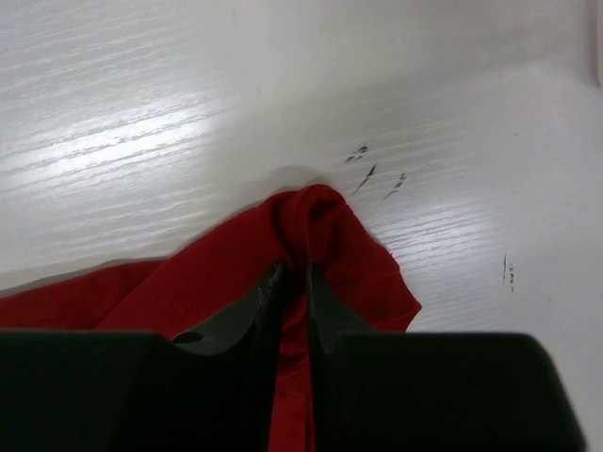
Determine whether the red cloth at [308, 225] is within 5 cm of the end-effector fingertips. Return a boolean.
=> True
